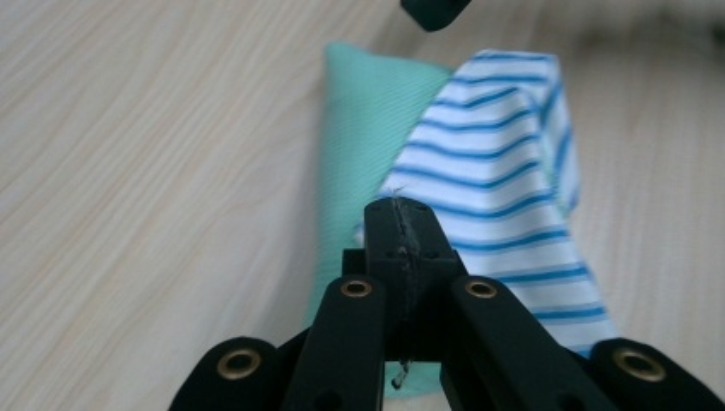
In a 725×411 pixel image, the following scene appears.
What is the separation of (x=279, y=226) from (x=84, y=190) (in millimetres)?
104

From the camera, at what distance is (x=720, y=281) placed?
17.5cm

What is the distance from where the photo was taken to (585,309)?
0.356 feet

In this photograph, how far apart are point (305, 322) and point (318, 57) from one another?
161 mm

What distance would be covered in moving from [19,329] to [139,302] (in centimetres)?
5.0

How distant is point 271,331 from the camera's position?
16.2 cm

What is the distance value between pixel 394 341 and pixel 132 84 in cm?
22.7

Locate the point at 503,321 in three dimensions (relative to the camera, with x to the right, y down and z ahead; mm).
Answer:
(24, 20, 63)

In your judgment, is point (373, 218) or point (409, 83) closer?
point (373, 218)

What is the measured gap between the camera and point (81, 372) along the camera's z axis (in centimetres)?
15.3

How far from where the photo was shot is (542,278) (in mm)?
122

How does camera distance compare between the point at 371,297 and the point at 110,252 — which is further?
the point at 110,252

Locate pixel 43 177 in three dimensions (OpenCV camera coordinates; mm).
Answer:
(-167, -14, 193)

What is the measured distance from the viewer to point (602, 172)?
0.200m

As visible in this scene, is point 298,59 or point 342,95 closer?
point 342,95

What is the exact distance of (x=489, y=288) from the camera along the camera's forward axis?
0.072m

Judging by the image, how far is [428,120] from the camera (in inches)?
6.43
